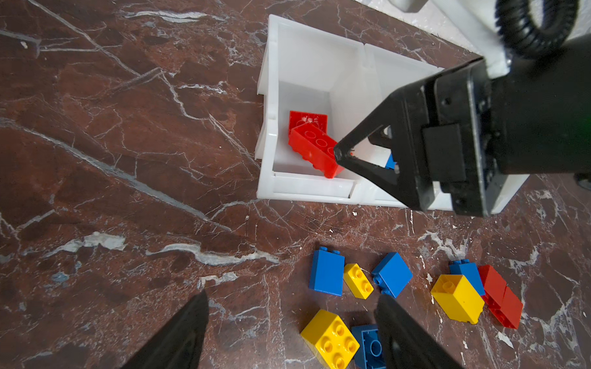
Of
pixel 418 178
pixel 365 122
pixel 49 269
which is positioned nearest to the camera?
pixel 418 178

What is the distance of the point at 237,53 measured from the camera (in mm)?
303

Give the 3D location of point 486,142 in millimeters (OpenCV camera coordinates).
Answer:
(93, -19, 108)

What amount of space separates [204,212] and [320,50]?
224 millimetres

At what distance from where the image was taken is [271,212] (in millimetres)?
249

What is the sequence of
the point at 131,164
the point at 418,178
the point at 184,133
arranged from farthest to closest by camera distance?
the point at 184,133 > the point at 131,164 > the point at 418,178

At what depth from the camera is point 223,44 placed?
0.300 m

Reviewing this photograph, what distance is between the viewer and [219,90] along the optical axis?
0.275 metres

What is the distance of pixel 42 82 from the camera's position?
212 mm

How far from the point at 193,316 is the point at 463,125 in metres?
0.136

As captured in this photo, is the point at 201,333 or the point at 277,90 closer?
the point at 201,333

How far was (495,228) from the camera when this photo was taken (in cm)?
36.7

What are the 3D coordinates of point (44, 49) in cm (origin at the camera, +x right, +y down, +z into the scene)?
(-26.4, -13.3, 22.2)

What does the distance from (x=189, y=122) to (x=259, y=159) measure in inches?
3.51

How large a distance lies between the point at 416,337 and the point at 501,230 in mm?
427

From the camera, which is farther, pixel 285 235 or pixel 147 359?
pixel 285 235

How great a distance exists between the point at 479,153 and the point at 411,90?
41 mm

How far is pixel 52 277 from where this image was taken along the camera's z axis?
0.172m

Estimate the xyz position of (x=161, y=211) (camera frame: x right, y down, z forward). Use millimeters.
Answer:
(-132, 25, 212)

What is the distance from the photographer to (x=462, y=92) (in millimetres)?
96

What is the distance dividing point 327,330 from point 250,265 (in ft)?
0.299

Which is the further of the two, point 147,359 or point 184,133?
point 184,133

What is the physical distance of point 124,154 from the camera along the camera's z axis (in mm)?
217
